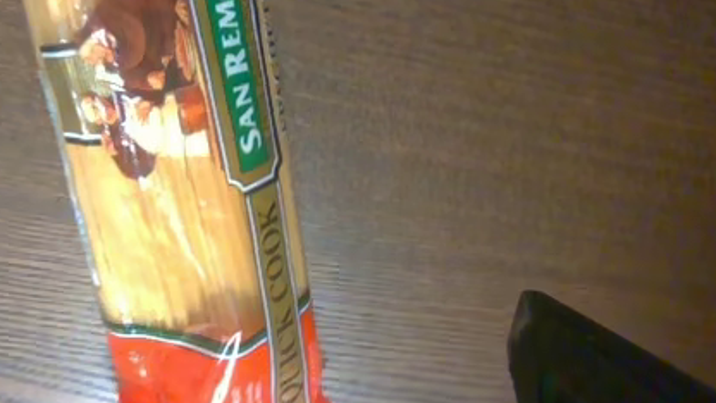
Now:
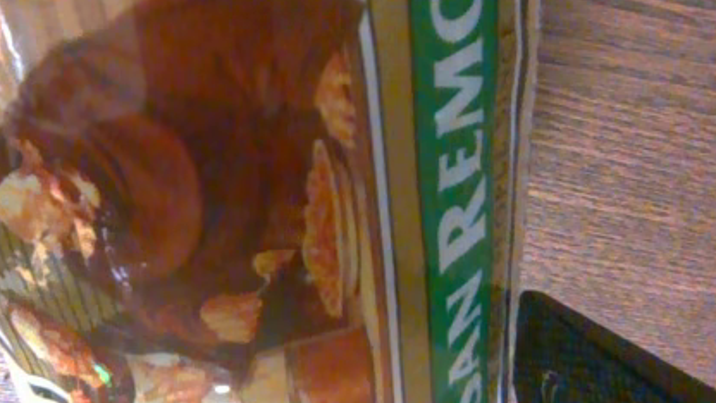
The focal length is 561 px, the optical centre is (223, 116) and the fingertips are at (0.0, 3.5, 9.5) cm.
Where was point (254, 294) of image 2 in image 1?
[162, 70]
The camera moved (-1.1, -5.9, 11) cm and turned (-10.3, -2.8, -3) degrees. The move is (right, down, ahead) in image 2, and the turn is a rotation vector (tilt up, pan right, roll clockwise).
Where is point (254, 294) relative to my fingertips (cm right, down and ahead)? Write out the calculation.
Match in image 1: (162, 70)
Lens distortion: small
Corrected for the turn = (162, 70) rotated by (10.3, 2.8, 3) degrees = (193, -36)
Parallax in y = -36 - 294 = -330 px
Pixels from centre = -36 - 116 = -152 px
Depth = (focal length * move down - pixels from centre * move ahead) / parallax = (561 * (-5.9) - (-152) * 11) / (-330) = (-3309.9 - (-1672)) / (-330) = -1637.9 / (-330) = 5.0 cm
Right of the camera = (x - centre x) * depth / focal length = (254 - 223) * 5.0 / 561 = 0.3 cm
Down from the camera = (y - centre y) * depth / focal length = (294 - 116) * 5.0 / 561 = 1.6 cm
Offset = (right, down, depth) - fingertips = (0.3, 1.6, 5.0) - (0.0, 3.5, 9.5) = (0.3, -1.9, -4.5) cm
Would the fingertips close on that exact spot? no
